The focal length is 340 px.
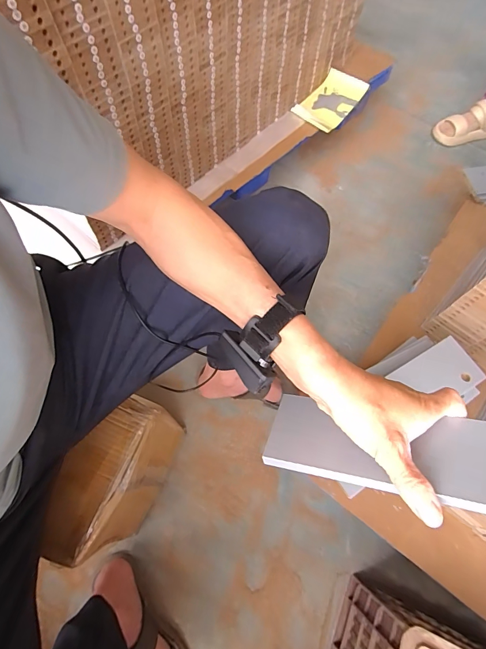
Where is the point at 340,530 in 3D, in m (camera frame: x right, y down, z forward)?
(0.191, 0.402, 0.671)

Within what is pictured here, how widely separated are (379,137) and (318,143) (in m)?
0.209

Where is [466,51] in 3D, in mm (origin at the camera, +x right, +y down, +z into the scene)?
(839, -1025, 1293)

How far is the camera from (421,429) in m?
0.292

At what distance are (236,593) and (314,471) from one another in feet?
1.637

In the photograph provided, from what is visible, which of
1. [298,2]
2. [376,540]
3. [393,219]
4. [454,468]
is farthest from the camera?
[393,219]

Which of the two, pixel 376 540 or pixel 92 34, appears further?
pixel 376 540

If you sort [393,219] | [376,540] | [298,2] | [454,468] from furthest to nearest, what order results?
[393,219], [298,2], [376,540], [454,468]

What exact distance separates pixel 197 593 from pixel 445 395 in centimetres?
61.2

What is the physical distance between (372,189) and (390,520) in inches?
34.57

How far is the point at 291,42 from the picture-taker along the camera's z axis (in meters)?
0.798

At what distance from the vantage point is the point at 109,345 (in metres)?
0.418

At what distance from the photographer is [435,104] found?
3.839ft

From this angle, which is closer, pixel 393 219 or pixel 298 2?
pixel 298 2

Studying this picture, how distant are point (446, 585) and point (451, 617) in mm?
184

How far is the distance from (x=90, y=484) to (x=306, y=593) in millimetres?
463

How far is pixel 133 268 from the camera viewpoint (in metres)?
0.403

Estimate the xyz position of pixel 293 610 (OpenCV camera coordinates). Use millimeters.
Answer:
(94, 529, 636)

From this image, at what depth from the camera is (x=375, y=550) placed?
25.88 inches

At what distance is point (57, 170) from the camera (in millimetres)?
226

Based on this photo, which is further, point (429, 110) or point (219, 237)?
point (429, 110)

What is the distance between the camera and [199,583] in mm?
651

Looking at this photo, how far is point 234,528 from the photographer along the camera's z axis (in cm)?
68.9
